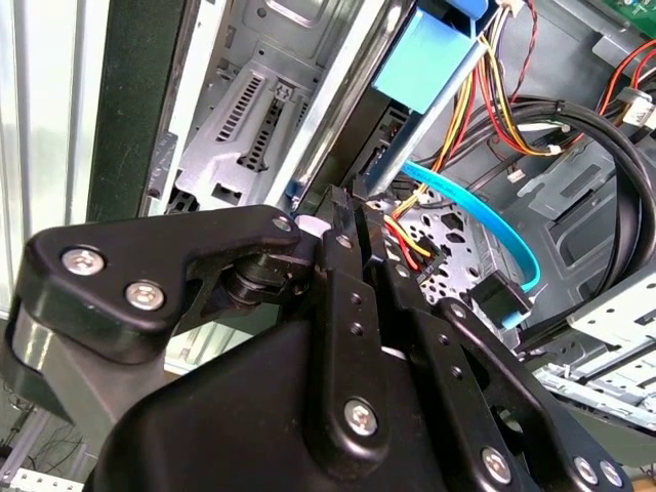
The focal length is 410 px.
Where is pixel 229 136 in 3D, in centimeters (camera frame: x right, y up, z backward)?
(-4.9, 5.4, -20.6)

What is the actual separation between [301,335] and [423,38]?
94 millimetres

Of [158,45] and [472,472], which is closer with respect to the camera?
[472,472]

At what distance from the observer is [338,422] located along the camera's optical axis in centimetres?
6.1

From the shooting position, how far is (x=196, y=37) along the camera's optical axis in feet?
0.379

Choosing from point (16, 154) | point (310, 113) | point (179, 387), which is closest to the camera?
point (179, 387)

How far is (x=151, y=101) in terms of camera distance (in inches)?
4.85

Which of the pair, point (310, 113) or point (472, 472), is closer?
point (472, 472)

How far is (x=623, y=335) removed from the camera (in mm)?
196

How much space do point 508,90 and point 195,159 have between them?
8.45 inches

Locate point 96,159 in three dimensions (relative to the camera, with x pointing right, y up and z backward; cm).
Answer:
(-7.9, 2.9, -13.9)

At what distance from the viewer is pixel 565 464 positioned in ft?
0.267

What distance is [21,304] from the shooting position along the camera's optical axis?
0.222ft

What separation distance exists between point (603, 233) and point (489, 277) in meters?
0.161

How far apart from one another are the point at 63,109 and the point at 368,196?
0.293 m

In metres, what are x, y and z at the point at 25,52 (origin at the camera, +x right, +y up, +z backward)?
(-0.222, 0.141, -0.296)

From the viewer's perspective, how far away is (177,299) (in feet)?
0.234

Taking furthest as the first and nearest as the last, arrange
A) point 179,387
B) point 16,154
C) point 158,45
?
point 16,154 > point 158,45 > point 179,387

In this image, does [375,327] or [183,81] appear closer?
[375,327]

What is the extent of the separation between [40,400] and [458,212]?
0.943 feet

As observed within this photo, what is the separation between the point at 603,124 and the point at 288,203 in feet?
0.579

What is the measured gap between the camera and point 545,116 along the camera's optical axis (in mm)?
231

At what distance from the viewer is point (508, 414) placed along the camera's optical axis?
0.333 feet
